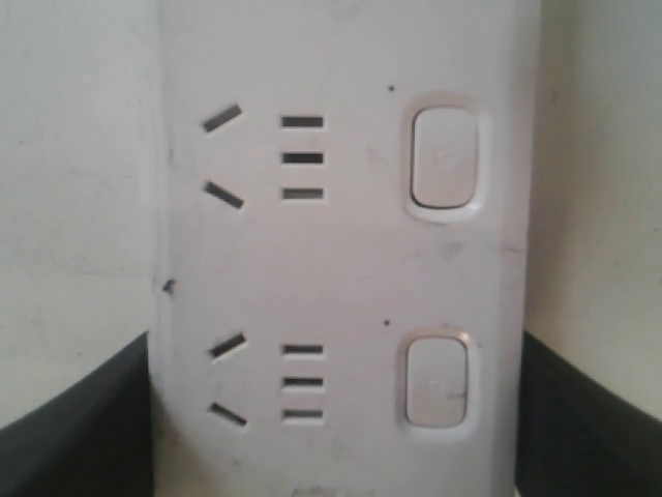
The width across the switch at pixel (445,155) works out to 10 mm.
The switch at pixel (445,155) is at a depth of 84 mm.
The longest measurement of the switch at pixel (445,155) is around 17 mm.
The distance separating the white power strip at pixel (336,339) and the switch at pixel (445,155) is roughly 37 mm.
